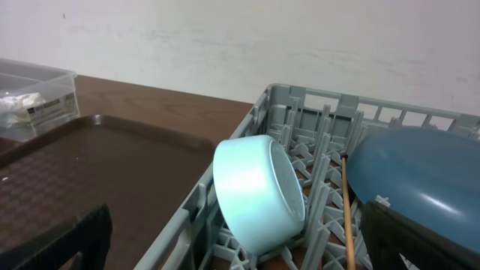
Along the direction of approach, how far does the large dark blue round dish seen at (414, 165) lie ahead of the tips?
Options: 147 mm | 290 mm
147 mm

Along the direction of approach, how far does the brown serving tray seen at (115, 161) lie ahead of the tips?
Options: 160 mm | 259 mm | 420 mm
259 mm

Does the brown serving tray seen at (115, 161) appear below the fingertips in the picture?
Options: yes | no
no

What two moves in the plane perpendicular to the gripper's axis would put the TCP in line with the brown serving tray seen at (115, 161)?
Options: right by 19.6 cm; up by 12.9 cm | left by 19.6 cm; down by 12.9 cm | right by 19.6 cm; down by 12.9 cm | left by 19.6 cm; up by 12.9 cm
left by 19.6 cm; down by 12.9 cm

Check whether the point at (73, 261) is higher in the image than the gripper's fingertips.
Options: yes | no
no

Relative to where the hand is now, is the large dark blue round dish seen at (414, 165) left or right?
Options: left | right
right

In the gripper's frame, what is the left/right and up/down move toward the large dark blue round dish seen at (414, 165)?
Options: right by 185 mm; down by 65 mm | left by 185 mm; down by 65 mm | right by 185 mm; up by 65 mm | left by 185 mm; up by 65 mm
right by 185 mm; down by 65 mm

